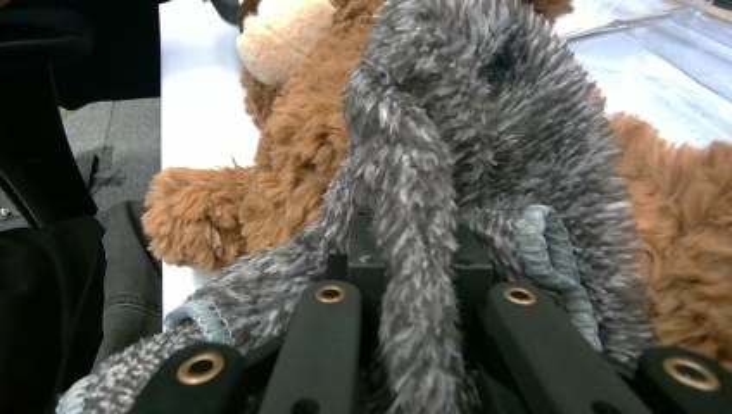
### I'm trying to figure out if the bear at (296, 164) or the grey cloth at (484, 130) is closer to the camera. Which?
grey cloth

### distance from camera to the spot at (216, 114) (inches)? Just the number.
11.6

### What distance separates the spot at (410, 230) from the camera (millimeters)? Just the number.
78

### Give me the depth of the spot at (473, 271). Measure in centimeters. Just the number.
7.8

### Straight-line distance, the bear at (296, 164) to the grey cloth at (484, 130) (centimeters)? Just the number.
8.7

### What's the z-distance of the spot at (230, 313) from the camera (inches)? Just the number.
3.4

